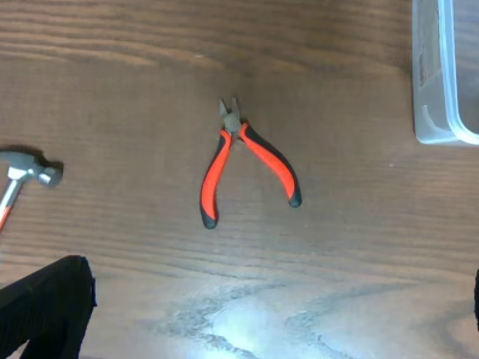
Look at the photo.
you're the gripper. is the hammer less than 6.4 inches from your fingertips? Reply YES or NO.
NO.
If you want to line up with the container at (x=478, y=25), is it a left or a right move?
Right.
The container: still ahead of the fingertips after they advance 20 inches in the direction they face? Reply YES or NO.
NO.
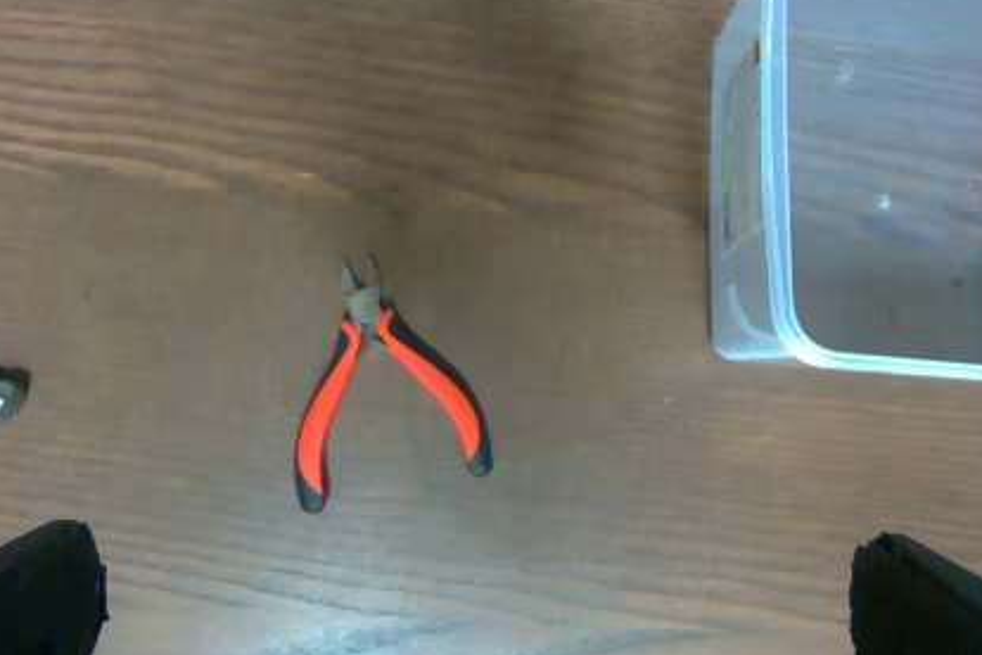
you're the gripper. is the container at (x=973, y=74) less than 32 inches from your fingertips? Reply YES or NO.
YES.
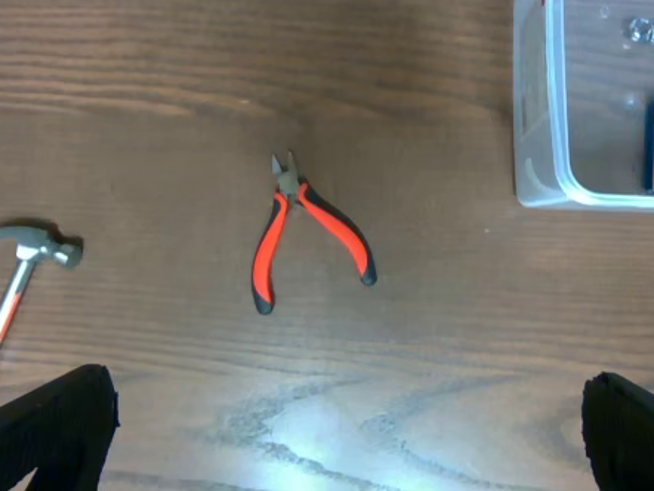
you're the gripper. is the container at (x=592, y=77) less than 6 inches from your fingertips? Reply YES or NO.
NO.
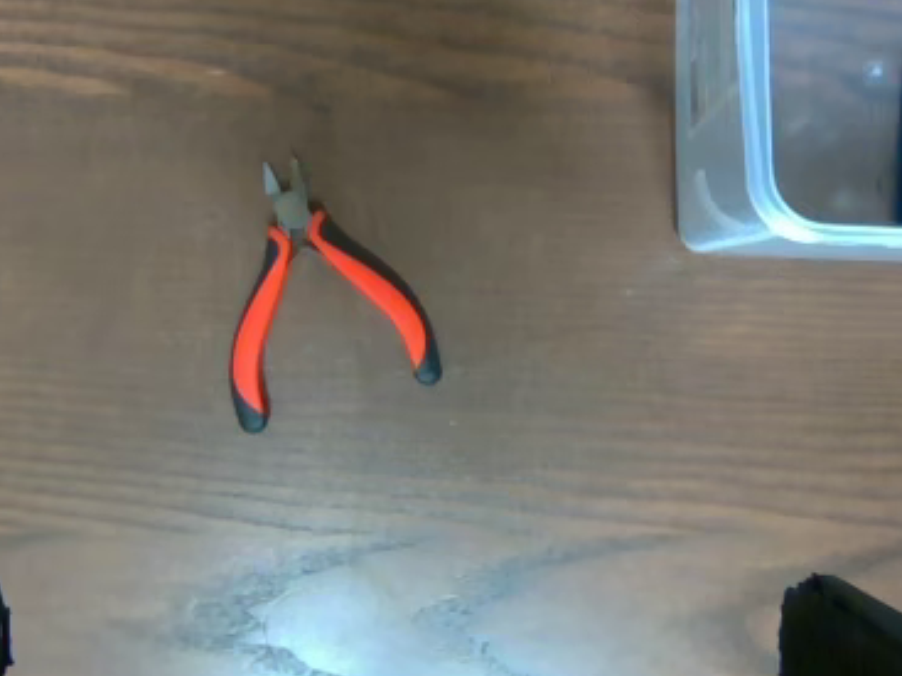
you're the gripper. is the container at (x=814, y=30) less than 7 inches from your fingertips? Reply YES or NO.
NO.
